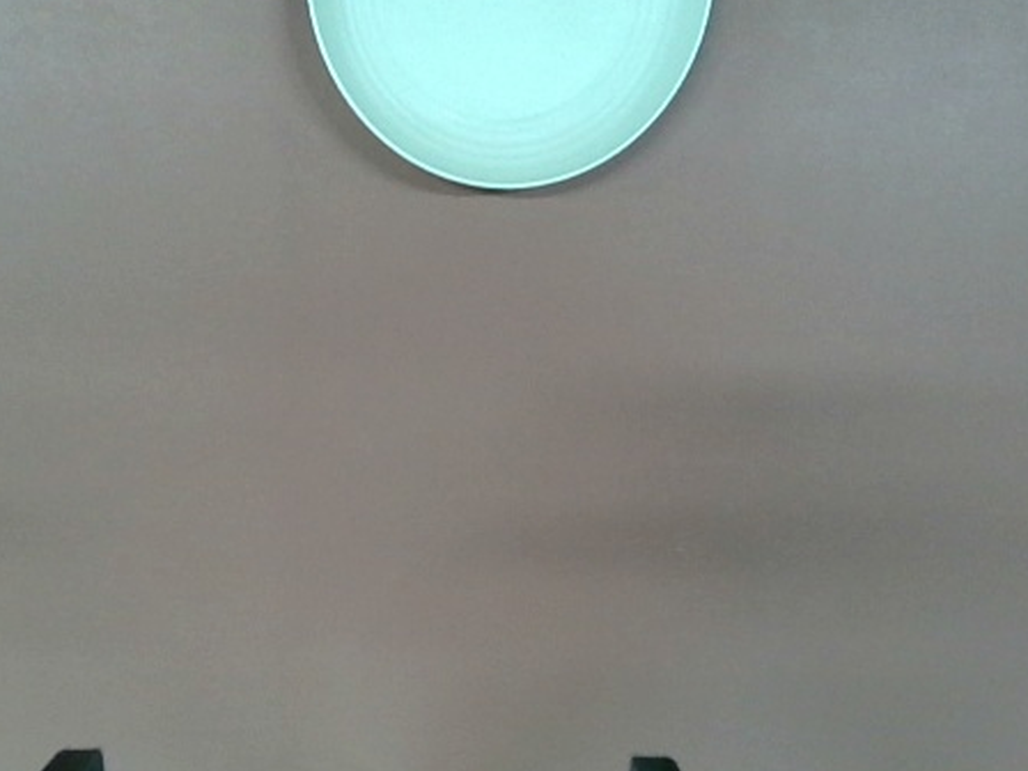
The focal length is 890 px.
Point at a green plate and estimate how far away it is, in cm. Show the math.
Position in the image: (508, 35)
Edges: (320, 42), (698, 42)
Size in the image = 698 - 320 = 378 px
Actual size ~ 21.7 cm
Distance = focal length * actual size / size in the image = 890 * 21.7 / 378 = 51.1 cm
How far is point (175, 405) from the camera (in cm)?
57.6
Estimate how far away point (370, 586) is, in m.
0.62
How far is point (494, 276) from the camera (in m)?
0.56
